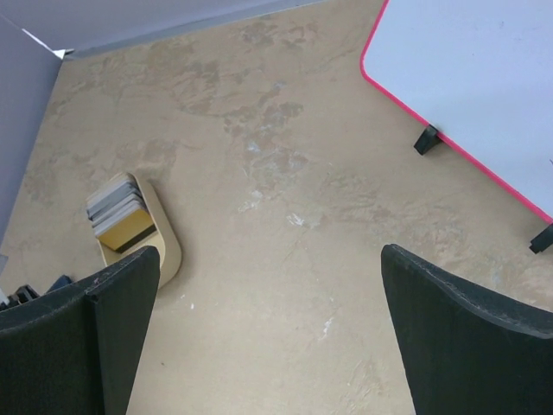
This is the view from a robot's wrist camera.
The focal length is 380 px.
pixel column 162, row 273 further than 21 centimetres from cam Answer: Yep
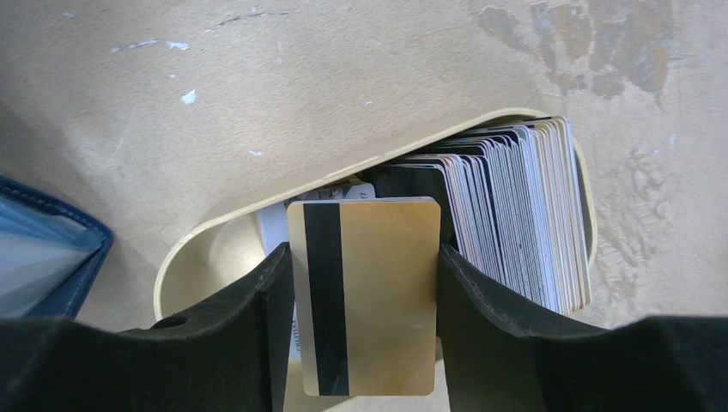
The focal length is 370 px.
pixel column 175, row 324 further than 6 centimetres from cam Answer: Yep
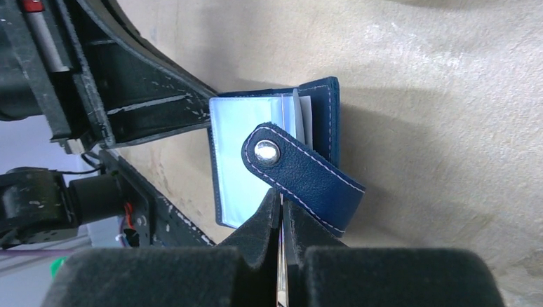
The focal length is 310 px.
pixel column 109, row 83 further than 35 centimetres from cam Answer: Nope
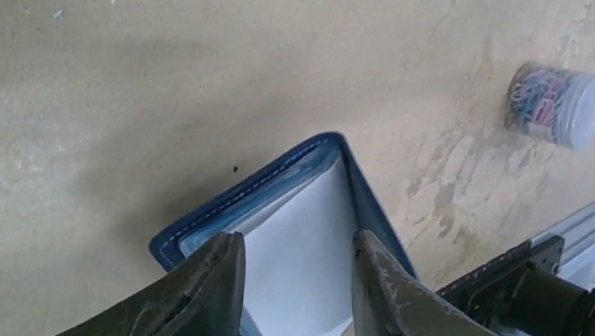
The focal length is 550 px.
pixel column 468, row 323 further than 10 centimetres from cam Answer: Nope
